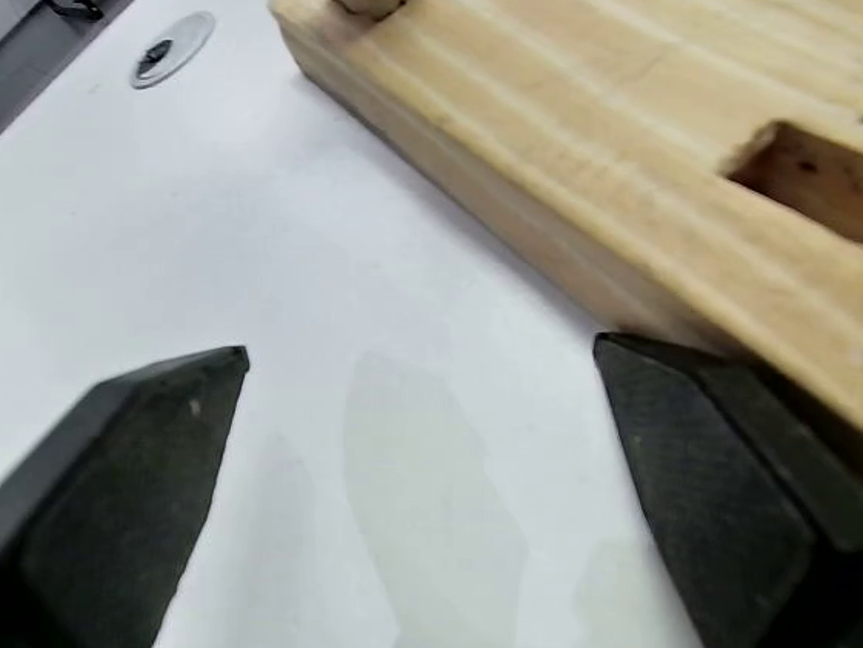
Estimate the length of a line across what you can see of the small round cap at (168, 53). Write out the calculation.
Actual size ≈ 6.3 cm
Edge pixels: (135, 87), (209, 13)
Apparent size = √((209 - 135)² + (87 - 13)²) = 105 px
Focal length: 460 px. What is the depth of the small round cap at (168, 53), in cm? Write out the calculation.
Distance = focal length · actual size / apparent size = 460 · 6.3 / 105 = 27.6 cm
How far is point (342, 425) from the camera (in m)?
0.121
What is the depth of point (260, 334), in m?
0.144
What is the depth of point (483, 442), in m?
0.105
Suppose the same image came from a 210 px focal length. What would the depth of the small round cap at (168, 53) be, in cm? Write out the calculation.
Distance = focal length · actual size / apparent size = 210 · 6.3 / 105 = 12.6 cm
